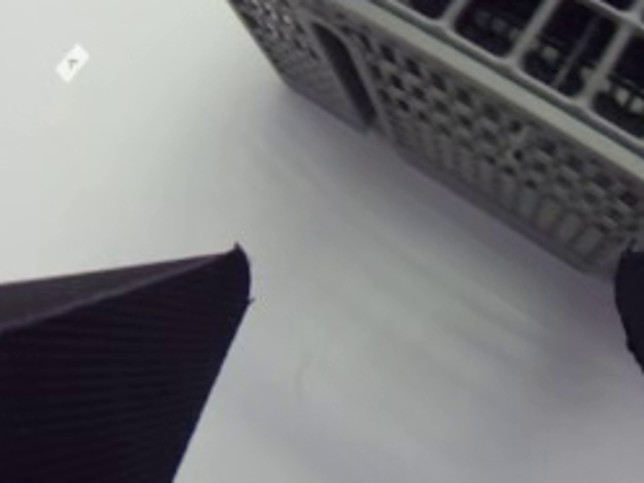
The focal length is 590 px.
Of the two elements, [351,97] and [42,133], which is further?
[42,133]

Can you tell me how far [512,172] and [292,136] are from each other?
0.365 ft

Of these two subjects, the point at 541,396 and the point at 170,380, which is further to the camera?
the point at 541,396

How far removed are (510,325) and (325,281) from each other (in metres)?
0.069

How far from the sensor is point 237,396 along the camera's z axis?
22.2cm

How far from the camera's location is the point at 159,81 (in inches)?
10.10

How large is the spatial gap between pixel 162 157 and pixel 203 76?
1.58 inches

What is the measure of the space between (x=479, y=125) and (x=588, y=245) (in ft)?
0.200

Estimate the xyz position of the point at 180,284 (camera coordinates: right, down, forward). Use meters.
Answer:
(-0.022, 0.007, 0.088)

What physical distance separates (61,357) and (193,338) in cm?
3.2

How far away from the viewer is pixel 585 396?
0.623ft

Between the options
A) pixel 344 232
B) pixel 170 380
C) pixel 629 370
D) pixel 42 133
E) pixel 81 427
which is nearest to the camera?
pixel 81 427

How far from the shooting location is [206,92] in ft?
0.816

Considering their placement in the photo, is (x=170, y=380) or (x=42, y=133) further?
(x=42, y=133)

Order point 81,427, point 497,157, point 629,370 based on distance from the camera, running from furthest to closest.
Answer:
point 629,370 → point 497,157 → point 81,427

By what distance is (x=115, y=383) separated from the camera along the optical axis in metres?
0.072

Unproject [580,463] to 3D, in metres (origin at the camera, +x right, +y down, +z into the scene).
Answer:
(0.086, 0.084, 0.186)

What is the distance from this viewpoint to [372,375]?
21.1 centimetres

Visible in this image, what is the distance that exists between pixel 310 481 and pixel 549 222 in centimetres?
12.9

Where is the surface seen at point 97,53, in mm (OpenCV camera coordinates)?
(-116, -87, 270)

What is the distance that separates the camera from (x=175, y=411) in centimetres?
8.8

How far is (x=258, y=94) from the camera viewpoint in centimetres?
24.2

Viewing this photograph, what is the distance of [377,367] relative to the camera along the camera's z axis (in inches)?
8.30
